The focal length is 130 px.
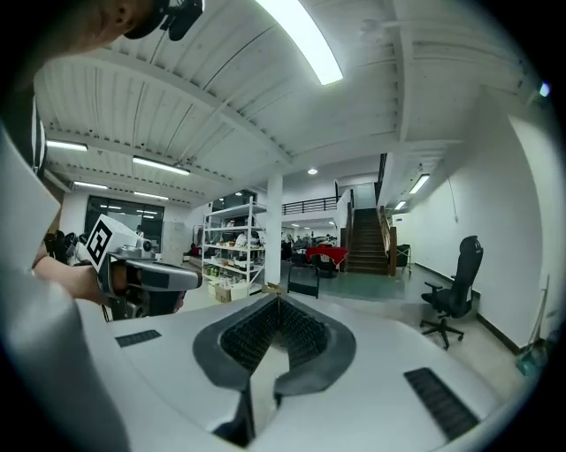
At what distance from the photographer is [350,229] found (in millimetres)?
5162

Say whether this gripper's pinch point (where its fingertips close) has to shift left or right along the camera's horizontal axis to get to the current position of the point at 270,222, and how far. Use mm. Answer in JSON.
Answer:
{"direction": "left", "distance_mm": 196}

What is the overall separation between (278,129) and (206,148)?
1.437 meters

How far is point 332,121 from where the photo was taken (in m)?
1.553

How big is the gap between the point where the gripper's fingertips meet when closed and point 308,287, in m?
1.963

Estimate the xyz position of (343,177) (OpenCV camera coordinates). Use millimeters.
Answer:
(4277, -3447, 8234)

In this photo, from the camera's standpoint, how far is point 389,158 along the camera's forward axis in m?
2.171

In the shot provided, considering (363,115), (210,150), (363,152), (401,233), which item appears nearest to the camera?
(363,115)

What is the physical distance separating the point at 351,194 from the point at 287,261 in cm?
547.4

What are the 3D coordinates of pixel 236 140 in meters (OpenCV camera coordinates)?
(-0.766, -1.552, 2.048)

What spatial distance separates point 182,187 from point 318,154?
4.425 metres

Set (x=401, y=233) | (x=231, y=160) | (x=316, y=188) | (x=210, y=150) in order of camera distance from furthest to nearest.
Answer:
(x=316, y=188)
(x=401, y=233)
(x=231, y=160)
(x=210, y=150)

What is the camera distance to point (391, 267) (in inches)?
110.44

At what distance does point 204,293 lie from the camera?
2.509 metres

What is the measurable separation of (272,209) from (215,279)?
88.38 inches

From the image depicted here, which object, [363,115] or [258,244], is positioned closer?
[363,115]

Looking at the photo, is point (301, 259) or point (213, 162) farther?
point (301, 259)

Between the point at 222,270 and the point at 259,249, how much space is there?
5.554 feet

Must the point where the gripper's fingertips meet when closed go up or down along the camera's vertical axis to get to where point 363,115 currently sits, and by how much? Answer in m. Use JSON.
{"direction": "up", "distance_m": 1.612}

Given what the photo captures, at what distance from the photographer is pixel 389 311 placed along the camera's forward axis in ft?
4.756

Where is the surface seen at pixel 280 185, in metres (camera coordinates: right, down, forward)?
(0.013, -0.945, 2.857)

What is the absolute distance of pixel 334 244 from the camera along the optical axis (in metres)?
3.543

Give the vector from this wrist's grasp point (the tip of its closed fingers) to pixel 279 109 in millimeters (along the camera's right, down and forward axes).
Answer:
(3, -1630, 1307)

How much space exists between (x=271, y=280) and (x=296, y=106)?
2.890 m

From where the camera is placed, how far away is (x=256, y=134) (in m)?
1.766

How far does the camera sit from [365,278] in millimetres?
2829
